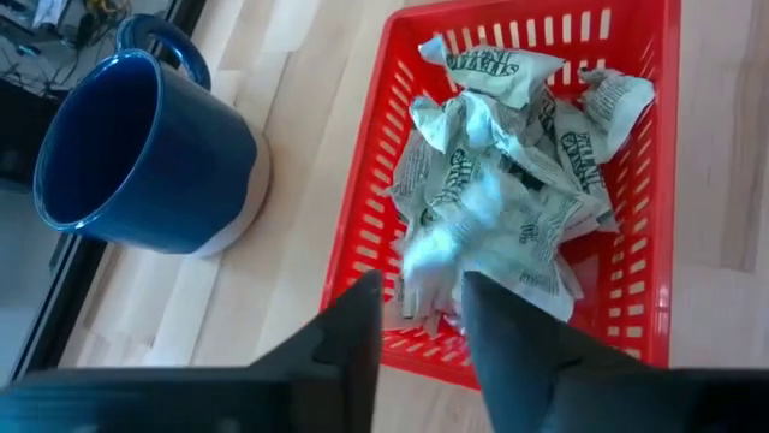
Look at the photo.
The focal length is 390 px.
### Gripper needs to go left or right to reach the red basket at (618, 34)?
Should be right.

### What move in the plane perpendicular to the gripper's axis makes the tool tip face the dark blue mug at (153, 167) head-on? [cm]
I'd say 12.4 centimetres left and 1.5 centimetres up.

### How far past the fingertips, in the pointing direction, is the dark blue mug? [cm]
8.7 centimetres.

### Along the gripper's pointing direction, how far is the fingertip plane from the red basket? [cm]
7.6 centimetres in the pointing direction.

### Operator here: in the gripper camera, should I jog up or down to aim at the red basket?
Shift up, then it points at the red basket.

